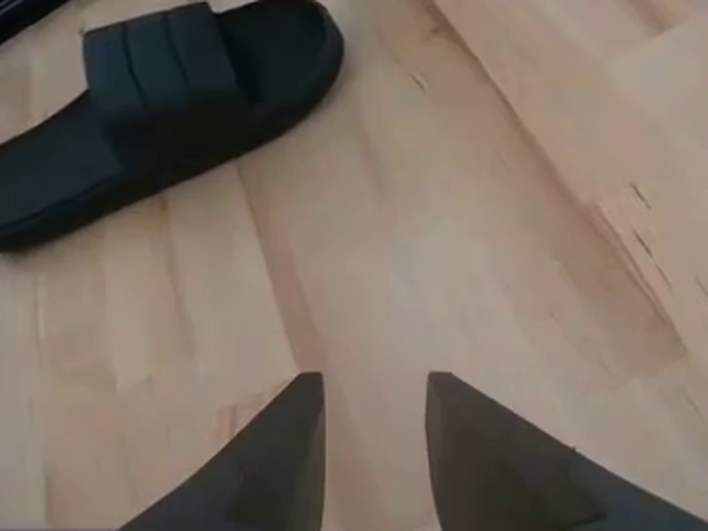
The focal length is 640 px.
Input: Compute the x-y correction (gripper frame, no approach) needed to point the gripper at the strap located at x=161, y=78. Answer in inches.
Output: left: 3.8 inches / up: 1.6 inches
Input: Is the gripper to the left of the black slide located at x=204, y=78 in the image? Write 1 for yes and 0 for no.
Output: 0
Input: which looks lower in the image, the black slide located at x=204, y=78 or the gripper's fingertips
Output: the gripper's fingertips
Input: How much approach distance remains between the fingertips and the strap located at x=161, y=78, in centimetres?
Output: about 25.0 centimetres
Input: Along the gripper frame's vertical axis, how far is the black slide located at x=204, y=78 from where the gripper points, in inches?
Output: up: 1.6 inches
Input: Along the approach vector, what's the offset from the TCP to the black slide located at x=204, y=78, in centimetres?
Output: about 24.8 centimetres
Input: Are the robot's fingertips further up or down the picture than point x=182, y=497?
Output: up
